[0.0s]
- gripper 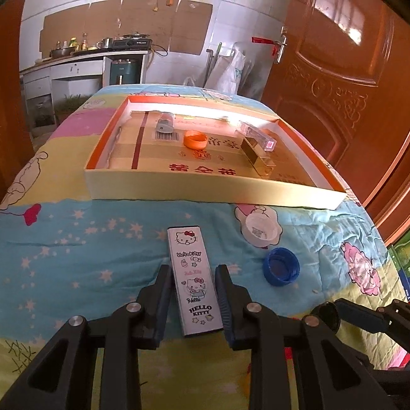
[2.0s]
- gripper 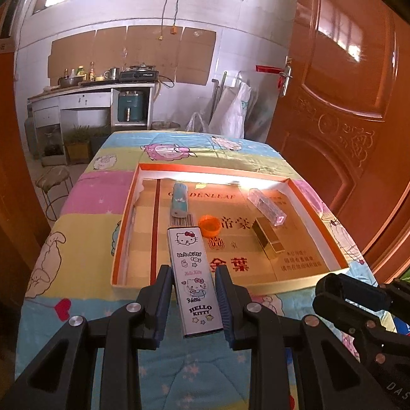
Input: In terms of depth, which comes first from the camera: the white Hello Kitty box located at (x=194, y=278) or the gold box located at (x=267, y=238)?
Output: The white Hello Kitty box is nearer.
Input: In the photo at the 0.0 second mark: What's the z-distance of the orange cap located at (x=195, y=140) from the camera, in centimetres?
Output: Around 23.1 cm.
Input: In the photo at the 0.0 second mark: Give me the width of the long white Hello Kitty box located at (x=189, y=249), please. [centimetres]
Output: Probably around 2.4 cm.
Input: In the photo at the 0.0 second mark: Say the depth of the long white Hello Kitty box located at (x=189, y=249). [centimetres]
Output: It's roughly 13.1 cm from the lens.
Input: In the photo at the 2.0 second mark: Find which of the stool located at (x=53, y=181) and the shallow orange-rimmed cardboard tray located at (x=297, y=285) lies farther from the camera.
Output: The stool, it's more distant.
